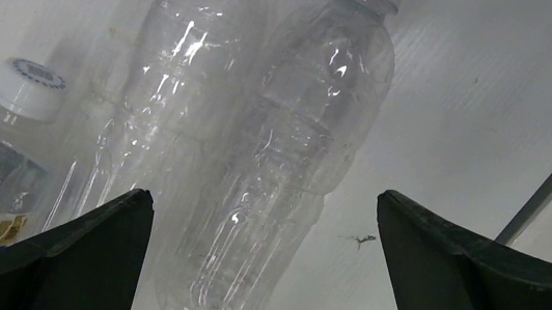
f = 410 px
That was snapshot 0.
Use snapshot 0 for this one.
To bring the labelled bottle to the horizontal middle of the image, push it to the right.
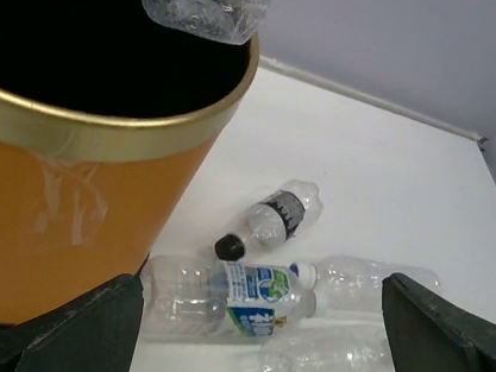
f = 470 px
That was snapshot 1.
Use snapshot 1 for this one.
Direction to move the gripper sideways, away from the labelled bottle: left.
